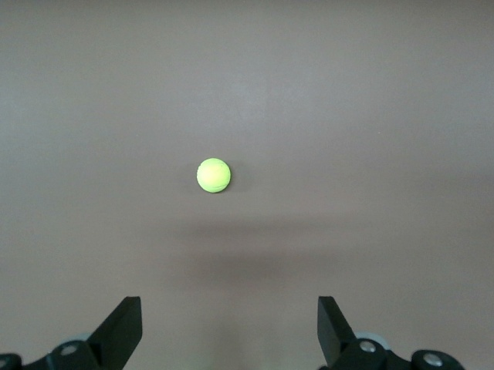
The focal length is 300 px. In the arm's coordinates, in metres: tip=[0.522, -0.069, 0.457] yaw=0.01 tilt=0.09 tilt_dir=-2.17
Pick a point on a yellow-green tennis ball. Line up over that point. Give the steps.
Yellow-green tennis ball: at (213, 171)
Going straight down, the gripper lands at: (256, 182)
Offset right in the image ≈ -0.080 m
Offset up in the image ≈ 0.029 m
Image right, in the arm's axes = (cos(yaw), sin(yaw)) = (cos(0.01), sin(0.01)) = (1.000, 0.010)
Image up, in the arm's axes = (-sin(yaw), cos(yaw)) = (-0.010, 1.000)
Move = offset right × image right + offset up × image up = -0.080 × (1.000, 0.010) + 0.029 × (-0.010, 1.000) = (-0.080, 0.028) m
Target = tip + move = (0.522, -0.069) + (-0.080, 0.028) = (0.442, -0.041) m
Length of the move = √((-0.080)² + 0.028²) = 0.085 m
Lined up before the move (within 0.02 m)? 0.085 ≥ 0.02, so no
